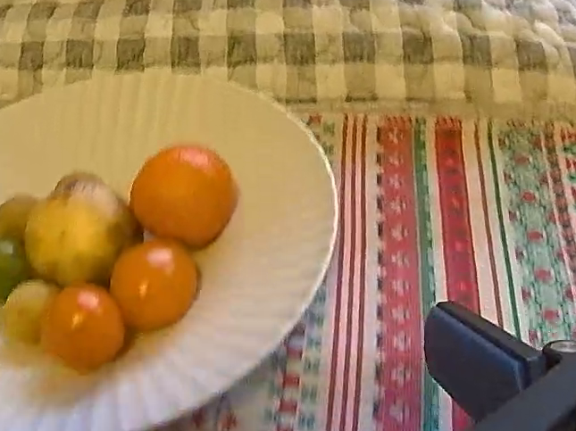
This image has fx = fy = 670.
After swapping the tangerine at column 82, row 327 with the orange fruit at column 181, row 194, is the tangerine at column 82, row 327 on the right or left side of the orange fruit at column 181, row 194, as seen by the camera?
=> Right
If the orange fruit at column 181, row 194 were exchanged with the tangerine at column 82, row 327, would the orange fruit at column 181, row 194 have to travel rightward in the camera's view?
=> No
